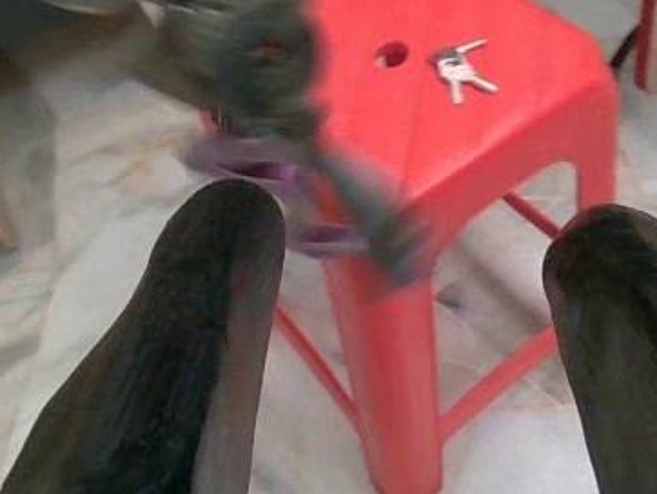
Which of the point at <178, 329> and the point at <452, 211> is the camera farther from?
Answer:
the point at <452, 211>
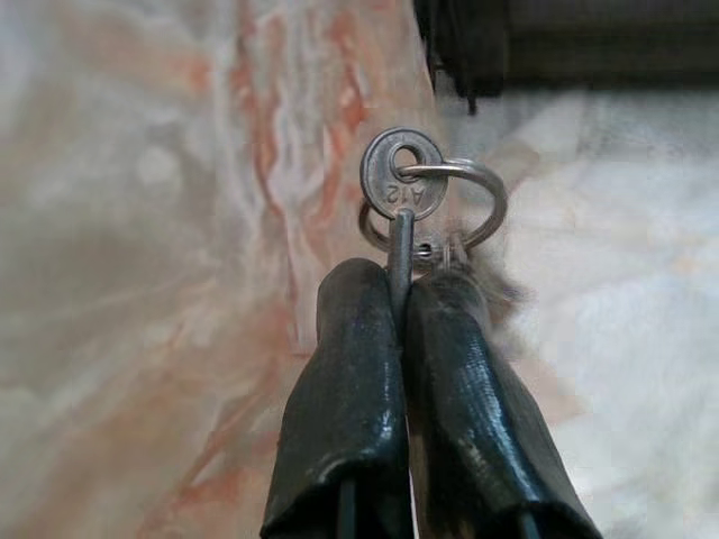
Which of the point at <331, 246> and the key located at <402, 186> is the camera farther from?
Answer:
the point at <331, 246>
